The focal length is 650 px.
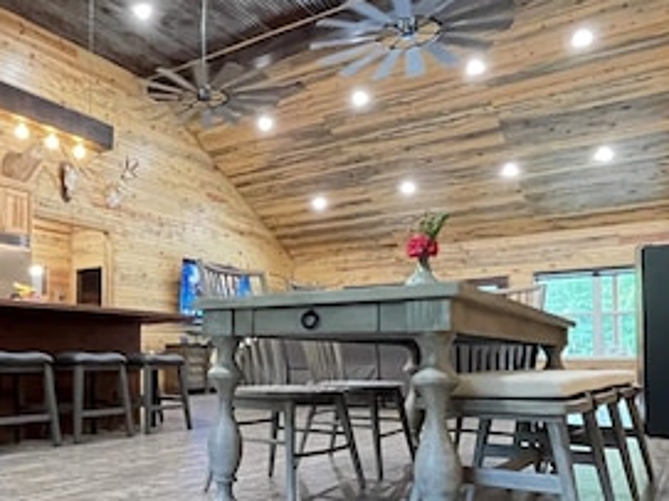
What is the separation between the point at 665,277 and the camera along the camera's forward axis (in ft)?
15.5

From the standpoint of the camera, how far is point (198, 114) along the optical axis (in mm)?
6626

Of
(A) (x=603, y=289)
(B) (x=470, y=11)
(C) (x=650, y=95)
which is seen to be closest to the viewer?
(B) (x=470, y=11)

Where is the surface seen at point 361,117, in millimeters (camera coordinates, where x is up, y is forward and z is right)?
(1654, 8972, 222)

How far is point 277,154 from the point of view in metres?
9.76

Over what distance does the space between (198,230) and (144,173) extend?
4.17ft

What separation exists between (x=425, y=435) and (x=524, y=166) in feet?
25.5

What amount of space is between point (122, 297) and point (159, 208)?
1503 millimetres

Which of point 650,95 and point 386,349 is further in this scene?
point 650,95

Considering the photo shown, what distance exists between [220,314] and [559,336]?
6.98ft

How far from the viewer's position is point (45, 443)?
383 centimetres

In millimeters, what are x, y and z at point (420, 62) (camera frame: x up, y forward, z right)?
(1613, 6362, 662)

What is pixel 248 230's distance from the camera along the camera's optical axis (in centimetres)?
1066

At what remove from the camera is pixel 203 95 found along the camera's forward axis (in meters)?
6.34

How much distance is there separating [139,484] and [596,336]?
8.33 metres

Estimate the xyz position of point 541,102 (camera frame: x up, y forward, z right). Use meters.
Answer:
(1.61, 8.45, 2.22)

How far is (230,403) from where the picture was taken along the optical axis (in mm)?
2222

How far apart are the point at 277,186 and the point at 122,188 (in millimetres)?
2716

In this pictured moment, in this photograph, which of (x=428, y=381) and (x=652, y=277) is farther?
(x=652, y=277)

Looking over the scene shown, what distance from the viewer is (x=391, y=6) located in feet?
18.1

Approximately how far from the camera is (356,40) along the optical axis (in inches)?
227

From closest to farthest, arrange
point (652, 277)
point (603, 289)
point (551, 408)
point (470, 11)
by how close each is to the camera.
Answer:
point (551, 408) < point (652, 277) < point (470, 11) < point (603, 289)

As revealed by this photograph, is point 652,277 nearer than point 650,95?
Yes
